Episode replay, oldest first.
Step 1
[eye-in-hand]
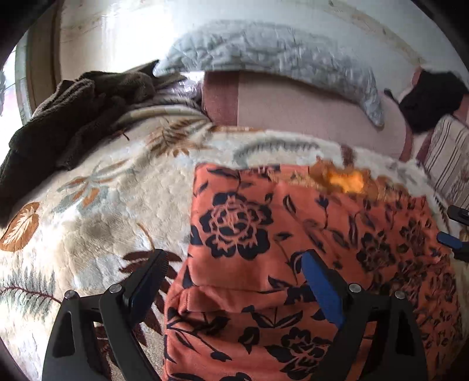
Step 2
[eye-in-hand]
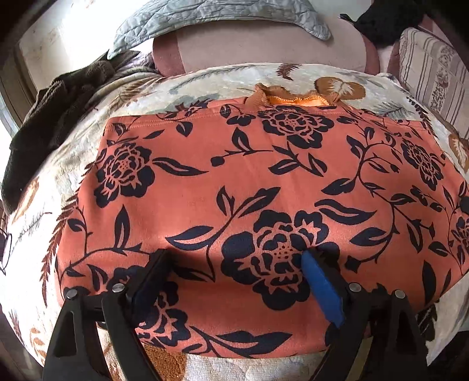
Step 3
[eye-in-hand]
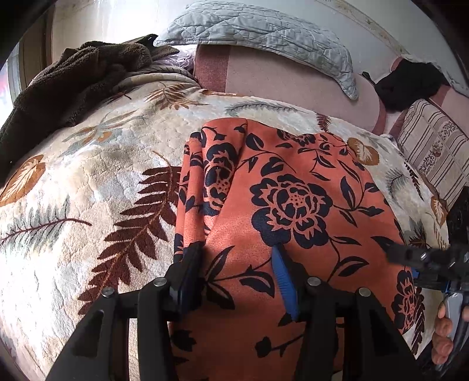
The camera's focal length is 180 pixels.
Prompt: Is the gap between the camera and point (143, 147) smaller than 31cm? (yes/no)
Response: yes

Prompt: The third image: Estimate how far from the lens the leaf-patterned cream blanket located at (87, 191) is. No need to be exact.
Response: The depth at the leaf-patterned cream blanket located at (87, 191) is 15cm.

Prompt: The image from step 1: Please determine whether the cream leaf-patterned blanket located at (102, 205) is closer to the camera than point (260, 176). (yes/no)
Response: yes

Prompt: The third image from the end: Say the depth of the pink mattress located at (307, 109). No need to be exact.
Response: The distance from the camera to the pink mattress located at (307, 109) is 41cm.

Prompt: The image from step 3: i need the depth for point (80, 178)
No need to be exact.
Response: The range from the camera to point (80, 178) is 15cm.

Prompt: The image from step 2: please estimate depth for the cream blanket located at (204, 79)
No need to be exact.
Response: In camera coordinates, the cream blanket located at (204, 79) has a depth of 32cm.

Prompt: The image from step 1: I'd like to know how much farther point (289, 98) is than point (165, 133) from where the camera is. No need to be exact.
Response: The depth of point (289, 98) minus the depth of point (165, 133) comes out to 8cm.

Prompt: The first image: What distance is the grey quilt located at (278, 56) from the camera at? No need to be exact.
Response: The depth at the grey quilt located at (278, 56) is 29cm.

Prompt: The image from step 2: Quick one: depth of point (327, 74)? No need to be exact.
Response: The range from the camera to point (327, 74) is 32cm.

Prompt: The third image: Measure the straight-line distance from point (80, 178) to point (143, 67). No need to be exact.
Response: Between point (80, 178) and point (143, 67), the distance is 43cm.

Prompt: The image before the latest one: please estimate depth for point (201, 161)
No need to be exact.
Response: Looking through the camera, point (201, 161) is about 14cm away.

